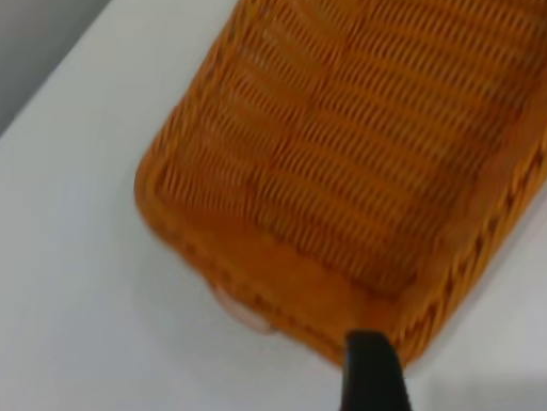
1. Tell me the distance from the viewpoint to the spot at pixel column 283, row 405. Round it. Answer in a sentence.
Judging by eye, the spot at pixel column 283, row 405 is 40 centimeters from the camera.
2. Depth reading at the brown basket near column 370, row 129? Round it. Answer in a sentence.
The distance from the camera to the brown basket near column 370, row 129 is 42 centimeters.
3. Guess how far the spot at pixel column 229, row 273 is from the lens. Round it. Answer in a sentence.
The estimated depth of the spot at pixel column 229, row 273 from the camera is 35 centimeters.
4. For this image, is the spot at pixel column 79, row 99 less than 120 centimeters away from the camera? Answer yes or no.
Yes.
